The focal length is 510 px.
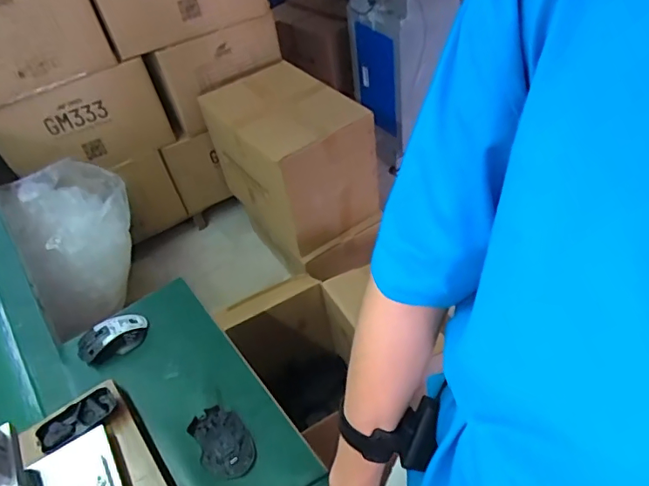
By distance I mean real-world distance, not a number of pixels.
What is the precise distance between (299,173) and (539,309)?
1303 mm

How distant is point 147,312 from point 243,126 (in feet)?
2.456

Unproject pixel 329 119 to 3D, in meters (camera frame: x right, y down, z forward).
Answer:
(0.016, -0.370, 1.558)

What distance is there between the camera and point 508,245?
26.9cm

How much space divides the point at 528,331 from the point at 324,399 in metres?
1.208

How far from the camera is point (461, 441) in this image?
41.9 centimetres

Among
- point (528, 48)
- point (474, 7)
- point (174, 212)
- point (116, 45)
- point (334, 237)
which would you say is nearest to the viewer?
point (528, 48)

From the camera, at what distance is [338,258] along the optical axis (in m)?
1.747

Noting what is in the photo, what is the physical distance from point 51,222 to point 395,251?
1315mm

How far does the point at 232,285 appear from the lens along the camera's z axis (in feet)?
6.377

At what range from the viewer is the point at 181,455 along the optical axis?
2.468ft

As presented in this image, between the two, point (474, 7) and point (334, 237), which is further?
point (334, 237)

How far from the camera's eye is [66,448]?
28.89 inches

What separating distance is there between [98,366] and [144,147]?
43.53 inches

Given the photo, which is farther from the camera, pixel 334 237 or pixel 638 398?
pixel 334 237

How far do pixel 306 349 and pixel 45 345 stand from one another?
719mm

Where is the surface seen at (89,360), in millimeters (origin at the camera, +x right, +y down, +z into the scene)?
(-396, 199, 886)

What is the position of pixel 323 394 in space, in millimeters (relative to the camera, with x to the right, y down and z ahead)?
(-2, 426, 1431)

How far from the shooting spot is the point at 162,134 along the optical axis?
1.826 metres

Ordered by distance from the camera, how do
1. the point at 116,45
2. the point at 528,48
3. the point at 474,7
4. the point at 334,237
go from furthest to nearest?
1. the point at 334,237
2. the point at 116,45
3. the point at 474,7
4. the point at 528,48

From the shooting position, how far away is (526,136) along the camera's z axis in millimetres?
233

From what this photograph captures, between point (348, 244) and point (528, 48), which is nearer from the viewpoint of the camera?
point (528, 48)

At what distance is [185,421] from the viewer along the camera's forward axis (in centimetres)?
79.4
